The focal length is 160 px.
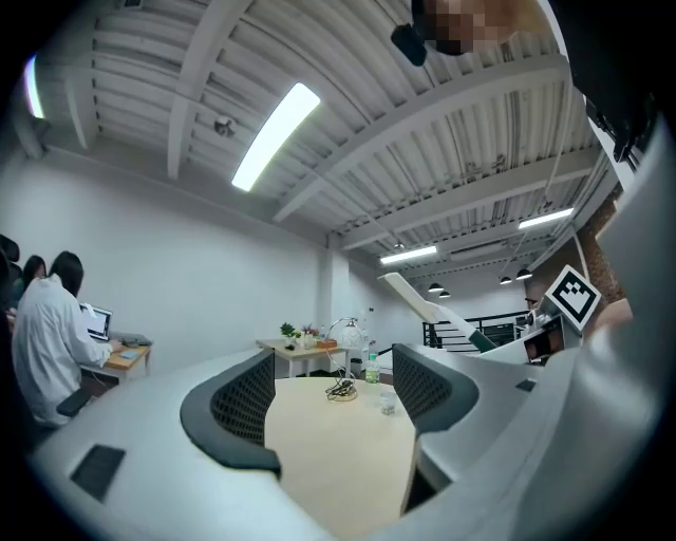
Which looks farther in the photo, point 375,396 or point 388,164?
point 388,164

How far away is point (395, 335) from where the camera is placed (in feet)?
18.48

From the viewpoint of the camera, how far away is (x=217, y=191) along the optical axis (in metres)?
1.92

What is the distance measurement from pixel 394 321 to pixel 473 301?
3039 mm

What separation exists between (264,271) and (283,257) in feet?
1.47

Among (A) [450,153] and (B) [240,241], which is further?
(B) [240,241]

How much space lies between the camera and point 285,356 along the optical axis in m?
1.56

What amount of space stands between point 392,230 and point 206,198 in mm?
3082

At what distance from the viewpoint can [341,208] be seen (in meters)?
2.83

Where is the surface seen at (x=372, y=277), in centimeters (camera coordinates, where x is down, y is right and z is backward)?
(28.4, 113.0, -495.3)

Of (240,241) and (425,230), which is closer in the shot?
(240,241)

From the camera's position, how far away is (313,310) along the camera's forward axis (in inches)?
121.67

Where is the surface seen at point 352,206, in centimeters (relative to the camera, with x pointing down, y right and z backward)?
(-112.2, 28.4, -276.6)

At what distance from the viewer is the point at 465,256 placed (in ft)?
12.54

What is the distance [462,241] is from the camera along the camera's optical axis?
3.51 m

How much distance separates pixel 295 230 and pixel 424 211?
2.36 metres

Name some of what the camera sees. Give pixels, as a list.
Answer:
- table (338, 464)

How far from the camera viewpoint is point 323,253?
3.54 meters
